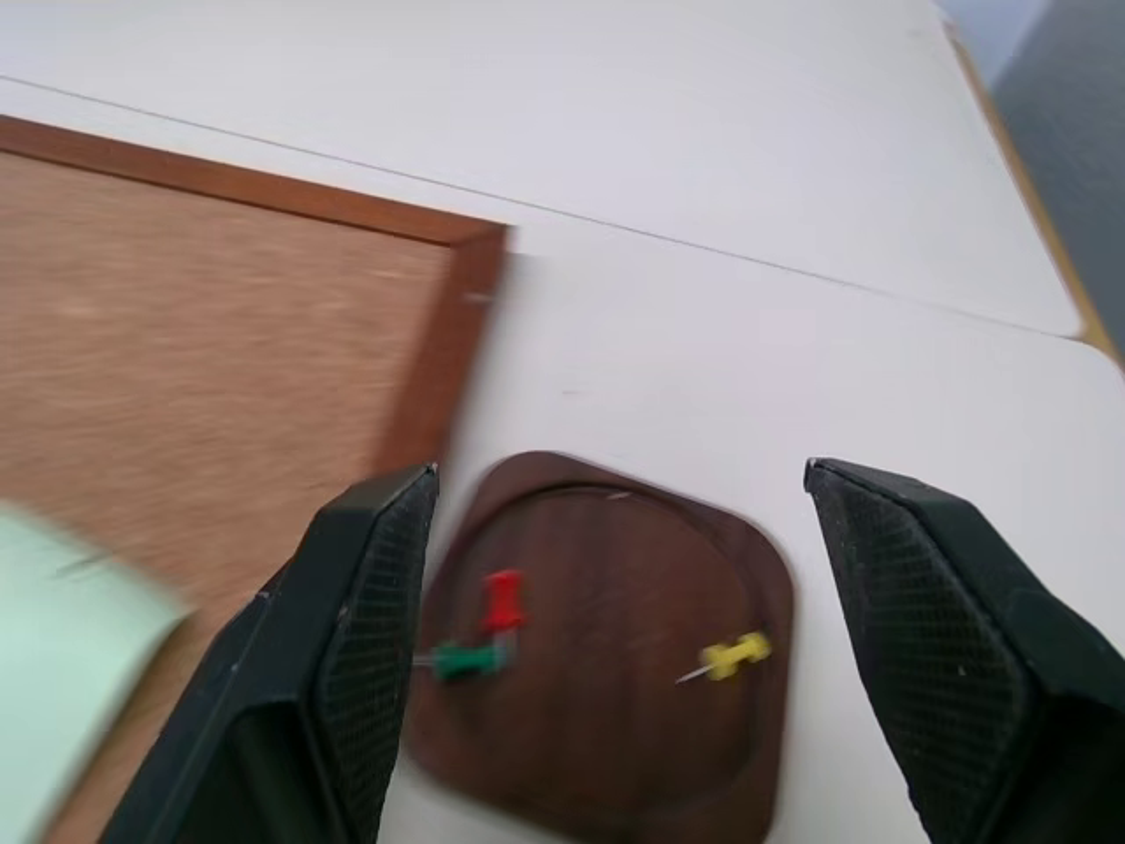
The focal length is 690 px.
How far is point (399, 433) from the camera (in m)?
0.186
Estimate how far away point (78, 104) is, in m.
0.281
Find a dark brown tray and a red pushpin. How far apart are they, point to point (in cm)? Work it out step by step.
Dark brown tray: at (584, 739), depth: about 14.9 cm
Red pushpin: at (505, 616), depth: about 16.1 cm
Difference across the image: about 2.9 cm
Depth difference = 16.1 - 14.9 = 1.2 cm
Distance = sqrt(difference across the image^2 + depth difference^2) = sqrt(2.9^2 + 1.2^2) = 3.1 cm
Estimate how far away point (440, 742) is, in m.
0.142
